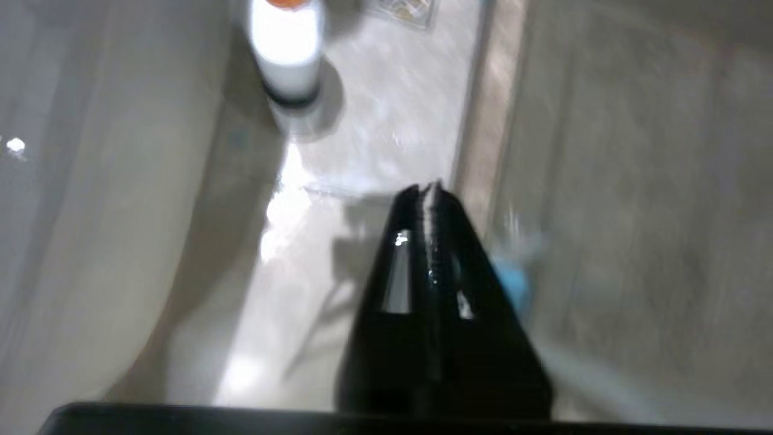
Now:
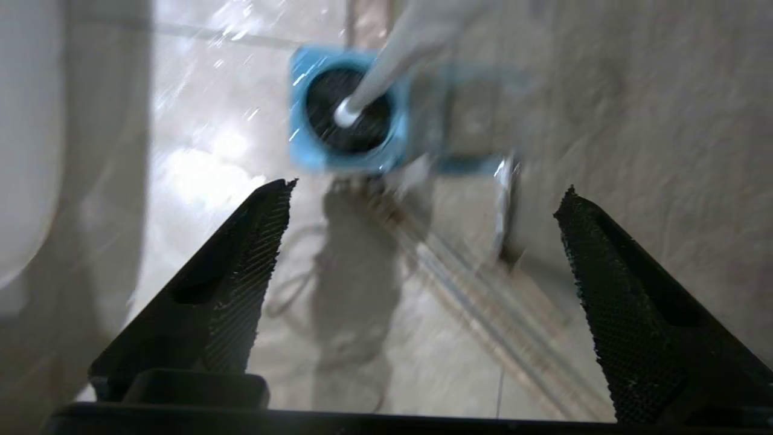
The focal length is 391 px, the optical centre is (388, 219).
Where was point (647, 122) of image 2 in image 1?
[733, 304]
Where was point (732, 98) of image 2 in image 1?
out of view
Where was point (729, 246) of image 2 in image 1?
out of view
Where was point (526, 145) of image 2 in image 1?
[609, 311]
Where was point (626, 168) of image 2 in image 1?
[709, 347]
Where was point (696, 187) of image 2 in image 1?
out of view
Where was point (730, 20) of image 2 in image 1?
out of view
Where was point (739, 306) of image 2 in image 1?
out of view
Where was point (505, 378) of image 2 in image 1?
out of view
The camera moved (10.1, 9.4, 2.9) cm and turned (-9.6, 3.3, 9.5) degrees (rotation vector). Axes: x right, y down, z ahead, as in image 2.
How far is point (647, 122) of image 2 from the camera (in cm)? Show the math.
Match in image 1: (733, 304)
Lens distortion: small
Without the rotation = (733, 304) rotated by (9.6, -3.3, -9.5) degrees = (695, 183)
Parallax in y = 183 - 122 = 61 px
Pixels from centre = 183 - 219 = -36 px
Depth = (focal length × move down - pixels from centre × move ahead) / parallax = (391 × 9.4 - (-36) × 2.9) / 61 = (3675.4 - (-104.4)) / 61 = 3779.8 / 61 = 62.0 cm
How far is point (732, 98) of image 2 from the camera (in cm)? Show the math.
Match in image 1: out of view, so can't triangulate
Estimated depth ≈ 64.8 cm
